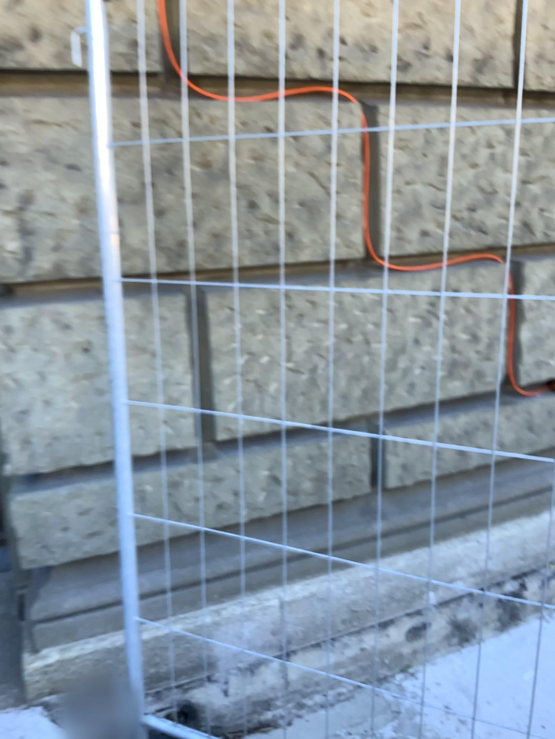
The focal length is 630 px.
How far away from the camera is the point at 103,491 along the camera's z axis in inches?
70.7

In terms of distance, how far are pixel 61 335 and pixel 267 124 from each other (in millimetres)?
793

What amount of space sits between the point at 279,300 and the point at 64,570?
3.32 ft

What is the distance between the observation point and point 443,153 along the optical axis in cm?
199

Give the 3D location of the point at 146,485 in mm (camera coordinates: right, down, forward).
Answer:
(-380, 338, 1844)

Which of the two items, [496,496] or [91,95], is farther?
[496,496]

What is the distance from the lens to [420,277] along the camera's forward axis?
2070mm

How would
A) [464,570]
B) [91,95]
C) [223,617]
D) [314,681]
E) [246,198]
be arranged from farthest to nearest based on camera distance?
1. [464,570]
2. [314,681]
3. [223,617]
4. [246,198]
5. [91,95]

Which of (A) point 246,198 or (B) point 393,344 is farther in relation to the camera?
(B) point 393,344

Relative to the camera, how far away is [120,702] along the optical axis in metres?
1.88

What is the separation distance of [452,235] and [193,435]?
1.09 m

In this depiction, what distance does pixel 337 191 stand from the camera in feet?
6.16

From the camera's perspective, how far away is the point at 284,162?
1805 mm

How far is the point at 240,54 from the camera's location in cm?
170

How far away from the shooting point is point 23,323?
1.64 metres

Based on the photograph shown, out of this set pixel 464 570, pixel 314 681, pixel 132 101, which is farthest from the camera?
pixel 464 570

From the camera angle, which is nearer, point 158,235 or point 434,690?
point 158,235

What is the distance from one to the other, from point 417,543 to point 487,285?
0.95 meters

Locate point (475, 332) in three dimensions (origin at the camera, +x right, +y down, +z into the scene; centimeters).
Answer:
(69, -13, 221)

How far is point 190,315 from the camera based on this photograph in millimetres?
1646

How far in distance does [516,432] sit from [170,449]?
4.36 ft

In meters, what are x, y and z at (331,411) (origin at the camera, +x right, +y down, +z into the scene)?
(0.17, 0.14, 2.02)

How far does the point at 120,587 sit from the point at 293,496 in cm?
59
